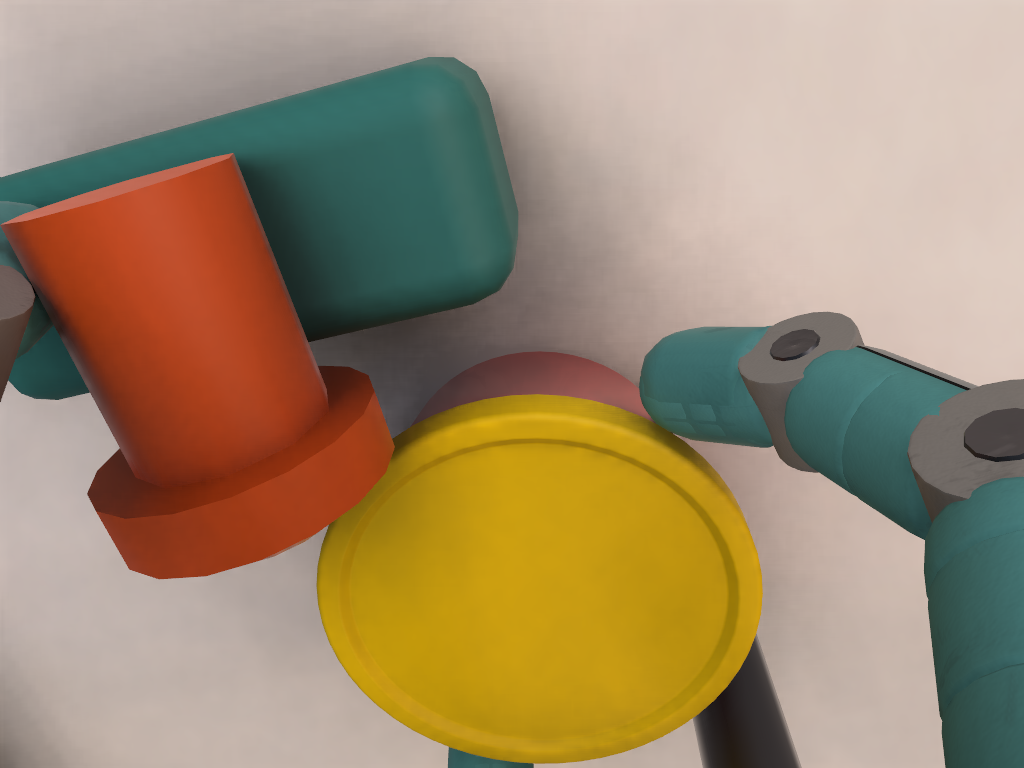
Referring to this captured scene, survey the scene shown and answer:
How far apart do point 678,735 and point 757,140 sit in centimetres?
18.9

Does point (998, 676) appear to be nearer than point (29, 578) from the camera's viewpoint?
Yes

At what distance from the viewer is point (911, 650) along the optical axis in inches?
9.25

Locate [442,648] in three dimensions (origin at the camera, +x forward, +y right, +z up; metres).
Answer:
(0.171, -0.015, -0.059)

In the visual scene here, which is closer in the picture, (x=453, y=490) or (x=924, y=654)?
(x=453, y=490)

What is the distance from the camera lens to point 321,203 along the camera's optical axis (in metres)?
0.14

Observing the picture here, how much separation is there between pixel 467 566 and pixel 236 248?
8.0 centimetres

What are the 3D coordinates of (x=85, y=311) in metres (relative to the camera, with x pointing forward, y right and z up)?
(0.112, -0.062, 0.011)

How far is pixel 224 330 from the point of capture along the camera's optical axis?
118 millimetres

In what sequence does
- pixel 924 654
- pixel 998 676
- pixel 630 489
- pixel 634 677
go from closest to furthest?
pixel 998 676
pixel 630 489
pixel 634 677
pixel 924 654

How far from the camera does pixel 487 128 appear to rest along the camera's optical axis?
0.14 meters

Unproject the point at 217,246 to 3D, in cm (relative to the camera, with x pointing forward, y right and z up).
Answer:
(11.6, -4.4, 2.1)

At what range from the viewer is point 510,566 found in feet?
0.53

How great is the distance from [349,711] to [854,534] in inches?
6.65

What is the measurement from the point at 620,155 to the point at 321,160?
7.4 centimetres

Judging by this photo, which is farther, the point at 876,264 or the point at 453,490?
the point at 876,264

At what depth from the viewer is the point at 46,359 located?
151 mm

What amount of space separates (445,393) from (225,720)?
0.16 meters

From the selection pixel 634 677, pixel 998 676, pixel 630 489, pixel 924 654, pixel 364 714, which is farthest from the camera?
pixel 364 714

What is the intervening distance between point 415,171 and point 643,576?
0.09 metres

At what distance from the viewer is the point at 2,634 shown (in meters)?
0.25

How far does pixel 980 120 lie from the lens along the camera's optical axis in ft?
0.56

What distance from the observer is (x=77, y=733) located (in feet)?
0.88
